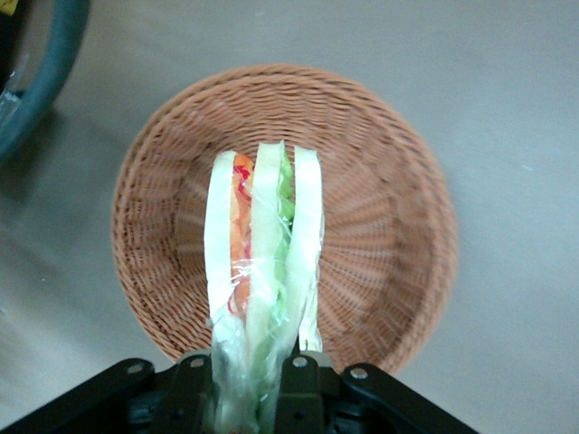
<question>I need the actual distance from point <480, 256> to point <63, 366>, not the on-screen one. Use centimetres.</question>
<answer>~48.7 cm</answer>
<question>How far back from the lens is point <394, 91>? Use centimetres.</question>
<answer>~30.1 cm</answer>
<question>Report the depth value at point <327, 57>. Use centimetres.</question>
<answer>~30.7 cm</answer>
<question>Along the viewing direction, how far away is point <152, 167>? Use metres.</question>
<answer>~0.313 m</answer>
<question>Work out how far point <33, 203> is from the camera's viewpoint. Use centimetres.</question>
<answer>~39.3 cm</answer>
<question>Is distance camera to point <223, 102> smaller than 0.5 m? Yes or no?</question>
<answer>yes</answer>
